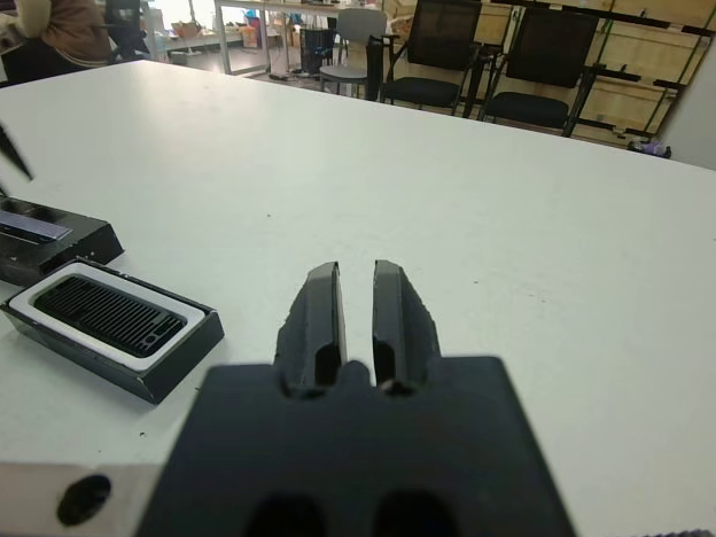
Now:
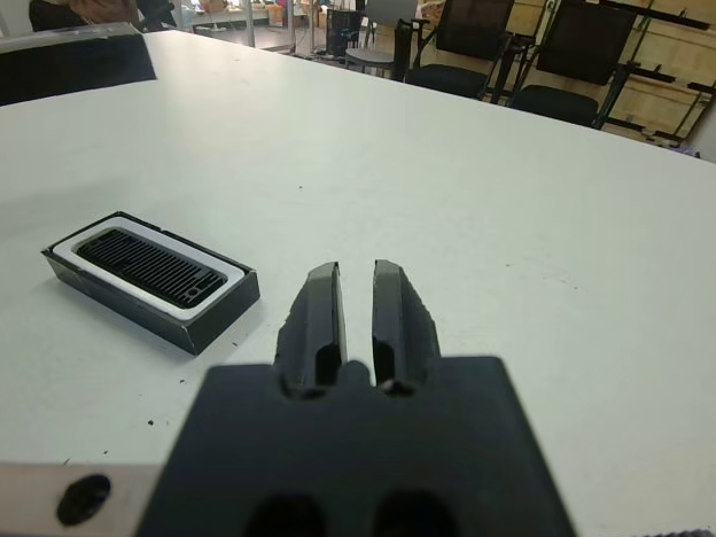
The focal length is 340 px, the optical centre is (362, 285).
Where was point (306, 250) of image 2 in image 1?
[274, 282]
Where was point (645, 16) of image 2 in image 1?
[607, 19]
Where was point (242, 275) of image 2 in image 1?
[202, 317]
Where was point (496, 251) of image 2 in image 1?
[465, 269]
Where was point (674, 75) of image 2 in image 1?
[639, 73]
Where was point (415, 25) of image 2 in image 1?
[386, 41]
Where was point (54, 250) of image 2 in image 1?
[10, 304]
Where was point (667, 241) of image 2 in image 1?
[634, 246]
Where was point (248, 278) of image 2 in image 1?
[208, 319]
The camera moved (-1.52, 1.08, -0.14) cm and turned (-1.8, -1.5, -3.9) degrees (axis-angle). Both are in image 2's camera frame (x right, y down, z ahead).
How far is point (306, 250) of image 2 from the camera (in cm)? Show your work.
Match in image 1: (274, 282)
Lens distortion: small
Without the rotation = (274, 282) rotated by (1.8, 1.5, 3.9) degrees = (284, 266)
Shift in x = 284 - 306 = -22 px
Pixels from centre = 284 - 362 = -78 px
Depth = (focal length * move right - pixels from centre * move ahead) / shift = (340 * (-1.52) - (-78) * (-0.14)) / (-22) = (-516.8 - 10.92) / (-22) = -527.72 / (-22) = 24.0 cm
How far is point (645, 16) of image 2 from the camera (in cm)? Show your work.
Match in image 1: (607, 19)
Lens distortion: too large to triangulate
Estimated depth ≈ 193.9 cm
